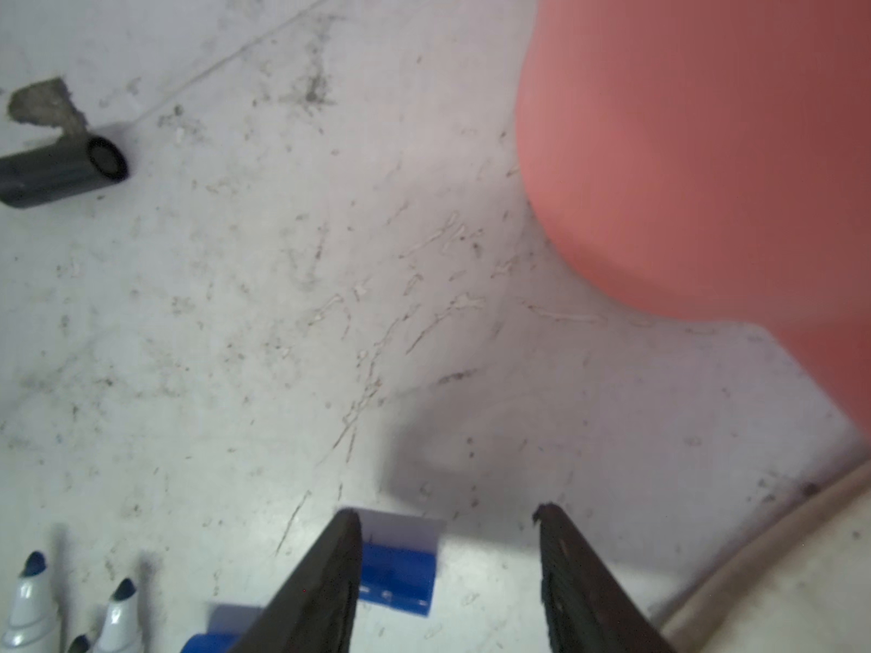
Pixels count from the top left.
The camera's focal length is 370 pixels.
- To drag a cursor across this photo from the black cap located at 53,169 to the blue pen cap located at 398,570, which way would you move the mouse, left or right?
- Right.
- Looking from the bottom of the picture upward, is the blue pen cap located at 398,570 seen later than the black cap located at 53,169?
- No.
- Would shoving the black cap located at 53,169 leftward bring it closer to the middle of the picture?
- No.
